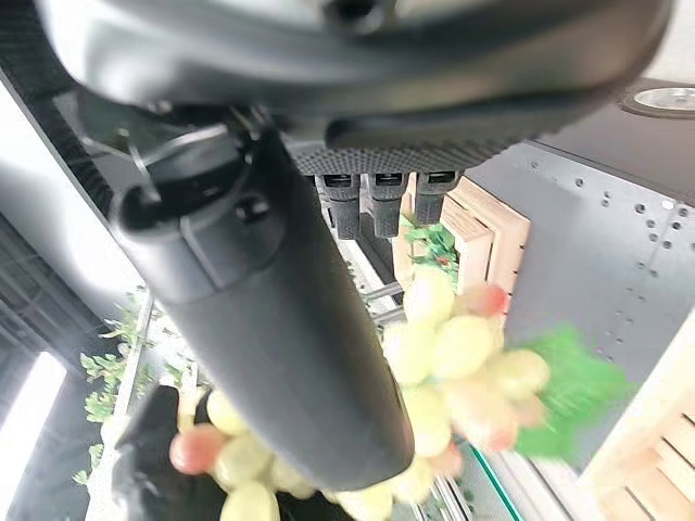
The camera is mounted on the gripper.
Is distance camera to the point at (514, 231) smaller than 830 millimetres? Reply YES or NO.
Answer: YES.
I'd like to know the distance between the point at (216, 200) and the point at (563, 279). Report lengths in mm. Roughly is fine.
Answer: Roughly 618 millimetres.
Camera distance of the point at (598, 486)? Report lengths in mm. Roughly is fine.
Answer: Roughly 471 millimetres.
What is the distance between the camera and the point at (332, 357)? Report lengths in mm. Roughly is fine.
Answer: Roughly 62 millimetres.
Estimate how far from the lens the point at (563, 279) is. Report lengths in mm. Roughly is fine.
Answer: Roughly 535 millimetres.
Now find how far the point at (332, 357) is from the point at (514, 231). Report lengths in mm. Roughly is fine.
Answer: Roughly 584 millimetres.
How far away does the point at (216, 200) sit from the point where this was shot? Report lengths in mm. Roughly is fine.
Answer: Roughly 48 millimetres.
